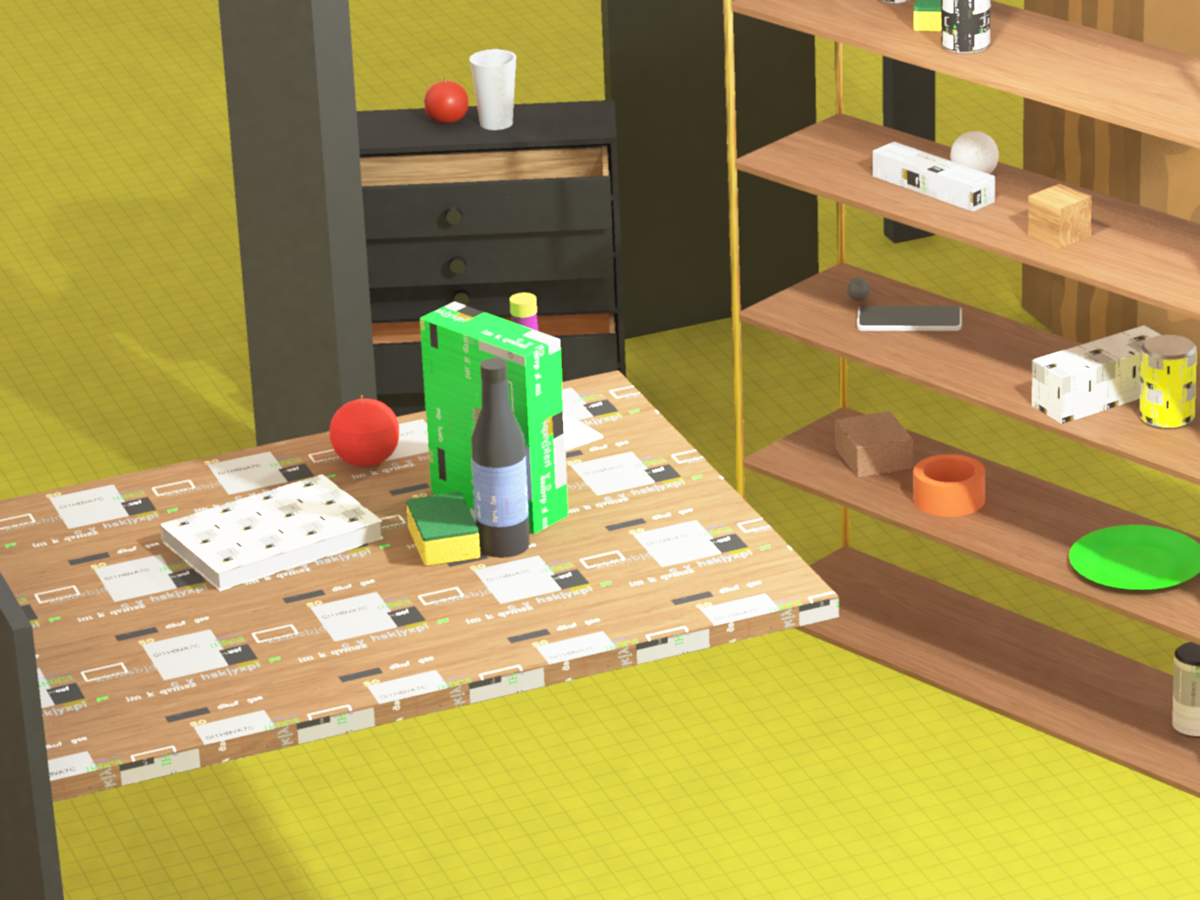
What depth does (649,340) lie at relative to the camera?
696.4 centimetres

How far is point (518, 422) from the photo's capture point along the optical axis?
4631 mm

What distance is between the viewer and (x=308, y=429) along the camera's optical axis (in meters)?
6.268

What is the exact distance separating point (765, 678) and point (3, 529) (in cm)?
151.9

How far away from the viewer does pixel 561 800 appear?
5.640m

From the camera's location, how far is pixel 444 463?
15.583ft

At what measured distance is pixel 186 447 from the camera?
6.666 meters

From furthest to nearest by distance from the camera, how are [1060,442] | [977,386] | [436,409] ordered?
1. [1060,442]
2. [977,386]
3. [436,409]

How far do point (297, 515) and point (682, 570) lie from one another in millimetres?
459

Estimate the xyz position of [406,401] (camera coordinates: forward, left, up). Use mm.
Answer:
(6649, 316, 79)

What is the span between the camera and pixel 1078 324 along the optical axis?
22.378ft

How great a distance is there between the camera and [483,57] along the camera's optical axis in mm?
6512

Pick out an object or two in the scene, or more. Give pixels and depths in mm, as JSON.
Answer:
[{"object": "sponge", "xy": [443, 528], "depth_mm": 4625}, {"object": "box", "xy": [461, 403], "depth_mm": 4689}]

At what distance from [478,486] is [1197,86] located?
128.1cm

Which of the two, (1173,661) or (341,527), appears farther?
(1173,661)

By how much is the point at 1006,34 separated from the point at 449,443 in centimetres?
121.5

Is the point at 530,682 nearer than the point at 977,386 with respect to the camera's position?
Yes

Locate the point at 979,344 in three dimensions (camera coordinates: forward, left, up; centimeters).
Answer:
(576.7, -53.8, 15.0)
